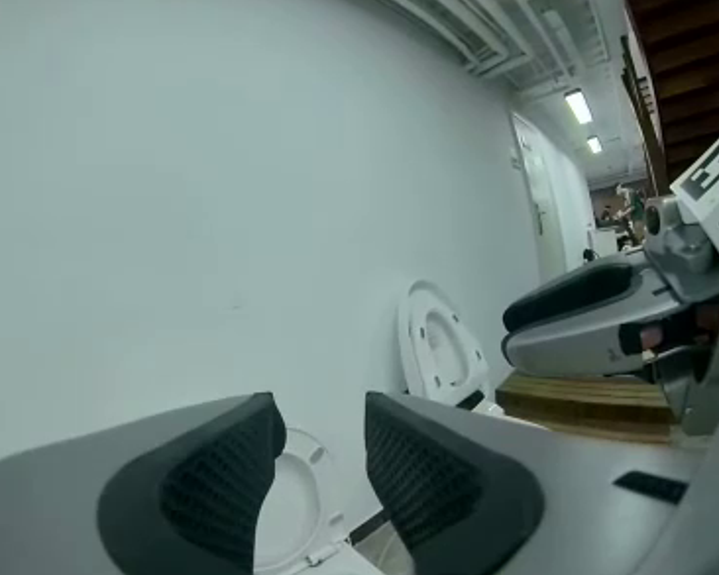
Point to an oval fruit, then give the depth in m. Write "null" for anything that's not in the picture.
null
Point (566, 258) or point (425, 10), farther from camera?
point (566, 258)
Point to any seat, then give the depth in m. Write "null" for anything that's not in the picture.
(301, 483), 0.64 meters
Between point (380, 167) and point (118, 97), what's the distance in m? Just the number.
1.01
